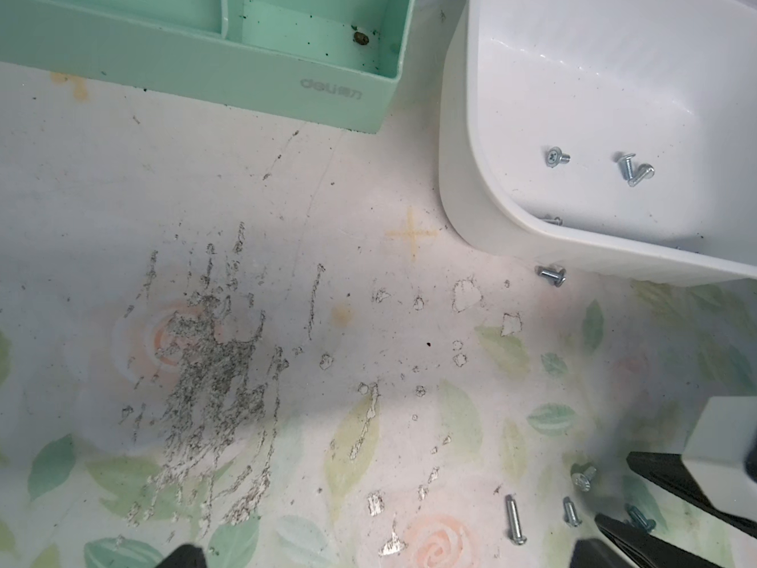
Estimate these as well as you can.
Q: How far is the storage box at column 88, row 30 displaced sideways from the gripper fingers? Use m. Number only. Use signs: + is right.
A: -0.134
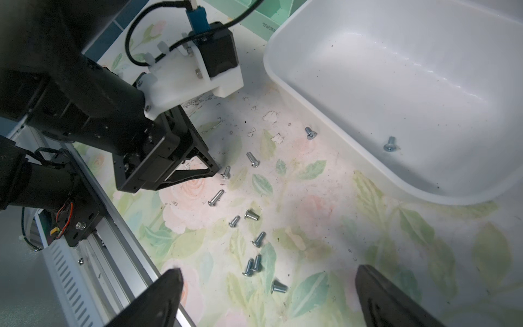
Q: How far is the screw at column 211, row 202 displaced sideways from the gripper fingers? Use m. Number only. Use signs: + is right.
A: -0.070
